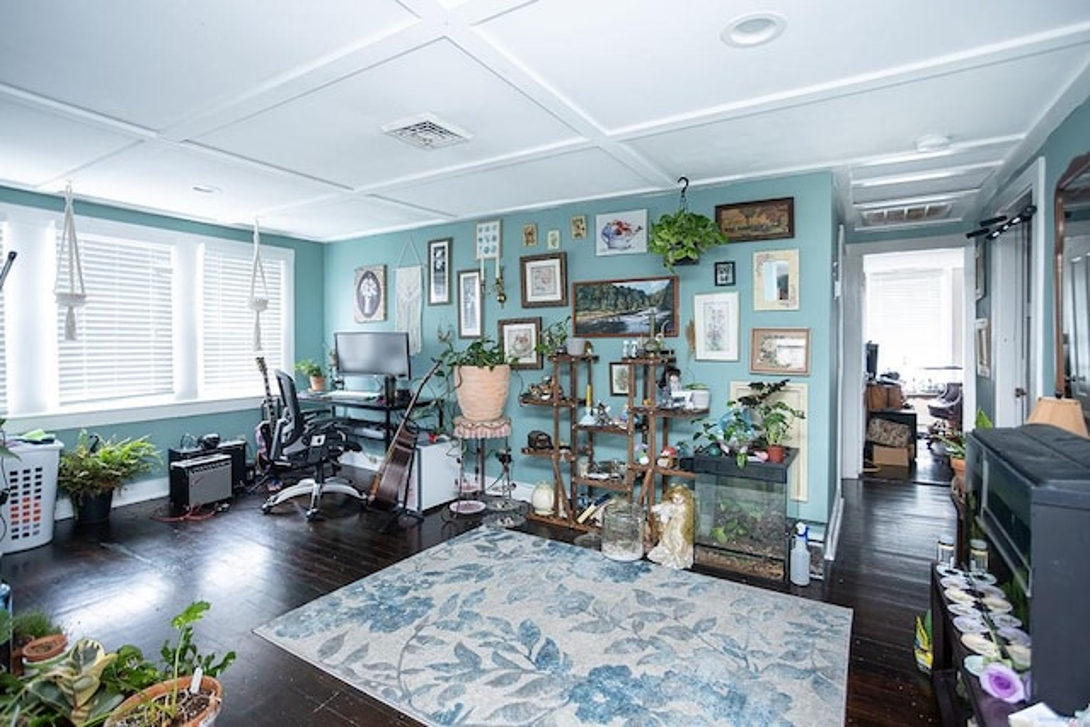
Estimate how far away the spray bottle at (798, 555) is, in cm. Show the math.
Endpoints: (800, 522), (800, 586)
Real span ≈ 34.4 cm
Apparent span = 586 - 522 = 64 px
Focal length ≈ 550 px
Distance = focal length * real span / apparent span = 550 * 34.4 / 64 = 295.6 cm
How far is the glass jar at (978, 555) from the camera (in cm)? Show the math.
Endpoints: (979, 538), (978, 573)
Real span ≈ 12.0 cm
Apparent span = sqrt((979 - 978)^2 + (573 - 538)^2) = 35 px
Distance = focal length * real span / apparent span = 550 * 12.0 / 35 = 188.6 cm
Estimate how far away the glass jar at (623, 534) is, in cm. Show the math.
Endpoints: (623, 499), (623, 561)
Real span ≈ 37.9 cm
Apparent span = 561 - 499 = 62 px
Distance = focal length * real span / apparent span = 550 * 37.9 / 62 = 336.2 cm
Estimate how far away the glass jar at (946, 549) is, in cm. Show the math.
Endpoints: (947, 534), (945, 567)
Real span ≈ 13.5 cm
Apparent span = sqrt((947 - 945)^2 + (567 - 534)^2) = 33 px
Distance = focal length * real span / apparent span = 550 * 13.5 / 33 = 225.0 cm
